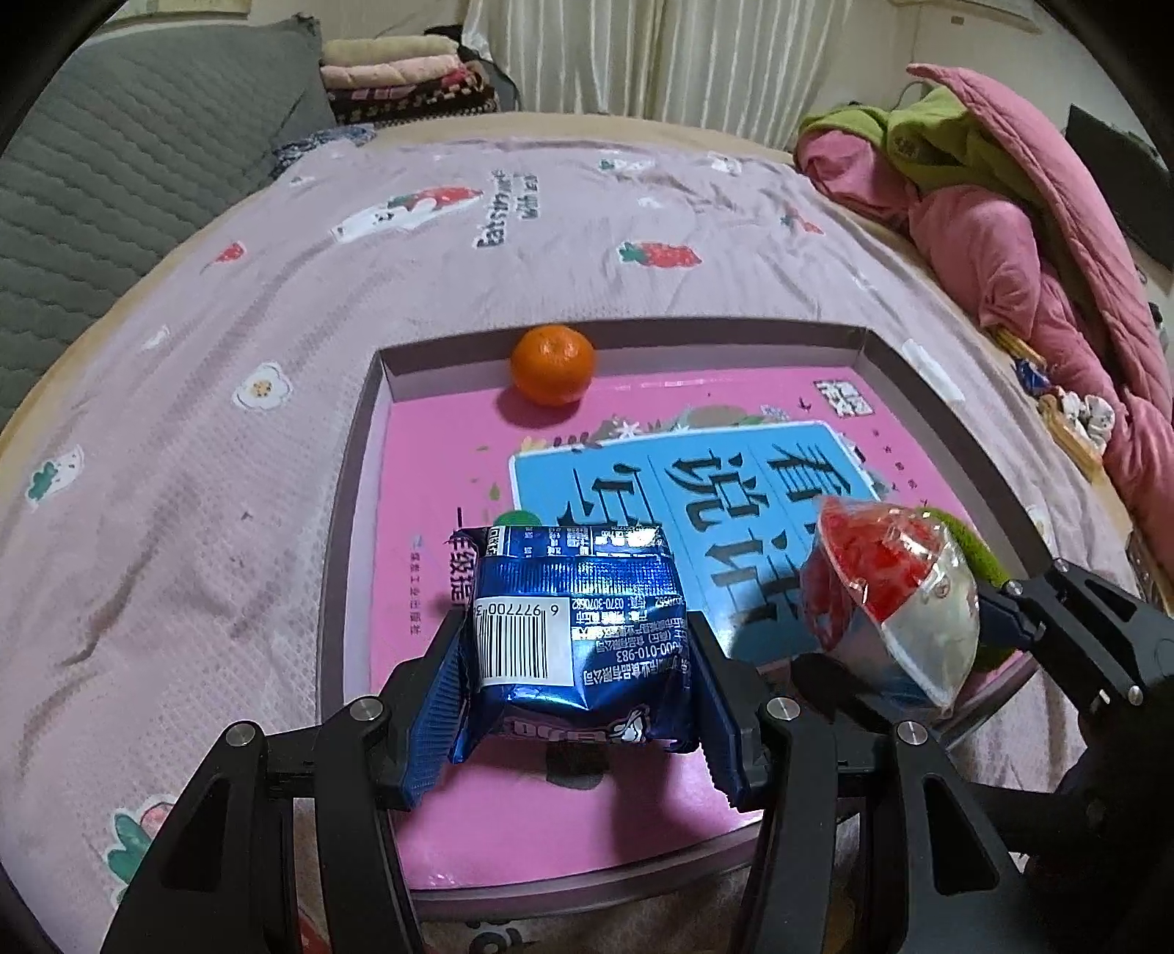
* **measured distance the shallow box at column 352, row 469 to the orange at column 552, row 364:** 0.10 m
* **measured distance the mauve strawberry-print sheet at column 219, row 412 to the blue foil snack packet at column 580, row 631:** 0.23 m
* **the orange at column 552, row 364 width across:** 0.04 m
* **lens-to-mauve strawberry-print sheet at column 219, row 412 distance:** 0.19 m
